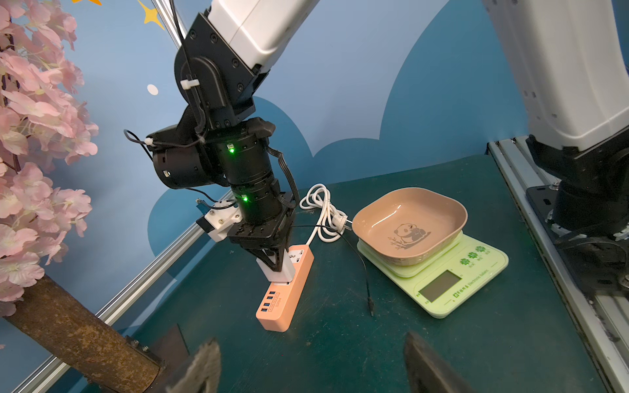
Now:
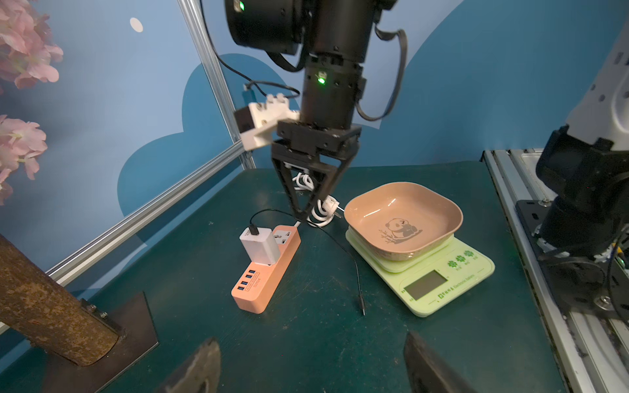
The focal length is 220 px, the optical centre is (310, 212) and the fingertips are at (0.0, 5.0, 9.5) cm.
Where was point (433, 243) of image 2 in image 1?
[441, 244]
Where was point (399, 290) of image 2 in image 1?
[414, 294]
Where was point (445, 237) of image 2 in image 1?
[452, 236]
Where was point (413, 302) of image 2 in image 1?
[429, 304]
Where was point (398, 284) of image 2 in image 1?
[412, 288]
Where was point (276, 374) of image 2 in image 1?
[305, 389]
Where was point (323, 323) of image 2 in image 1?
[344, 335]
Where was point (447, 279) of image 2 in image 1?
[461, 278]
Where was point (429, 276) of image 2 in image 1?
[442, 277]
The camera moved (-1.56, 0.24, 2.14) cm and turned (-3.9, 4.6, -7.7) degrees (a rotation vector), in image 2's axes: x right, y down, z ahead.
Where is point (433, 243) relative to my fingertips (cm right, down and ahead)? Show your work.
In image 1: (441, 244)
Lens distortion: small
Without the rotation = (441, 244) rotated by (3.9, -4.6, 7.7) degrees = (413, 243)
Disparity in x = 413 - 433 = -20 px
Pixels from centre = 413 - 310 = 103 px
Depth = (focal length * move right - pixels from centre * move ahead) / disparity = (220 * (-1.56) - 103 * 2.14) / (-20) = (-343.2 - 220.42) / (-20) = -563.62 / (-20) = 28.2 cm
Right of the camera ~ 15.8 cm
Down from the camera ~ 3.7 cm
Offset = (right, down, depth) - fingertips = (15.8, 3.7, 28.2) - (0.0, 5.0, 9.5) = (15.8, -1.3, 18.7) cm
Between the fingers? no
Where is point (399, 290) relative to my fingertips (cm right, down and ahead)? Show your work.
In image 1: (414, 294)
Lens distortion: small
Without the rotation = (414, 294) rotated by (3.9, -4.6, 7.7) degrees = (381, 286)
Disparity in x = 381 - 399 = -18 px
Pixels from centre = 381 - 310 = 71 px
Depth = (focal length * move right - pixels from centre * move ahead) / disparity = (220 * (-1.56) - 71 * 2.14) / (-18) = (-343.2 - 151.94) / (-18) = -495.14 / (-18) = 27.5 cm
Right of the camera ~ 11.1 cm
Down from the camera ~ 9.0 cm
Offset = (right, down, depth) - fingertips = (11.1, 9.0, 27.5) - (0.0, 5.0, 9.5) = (11.1, 4.0, 18.0) cm
Between the fingers? no
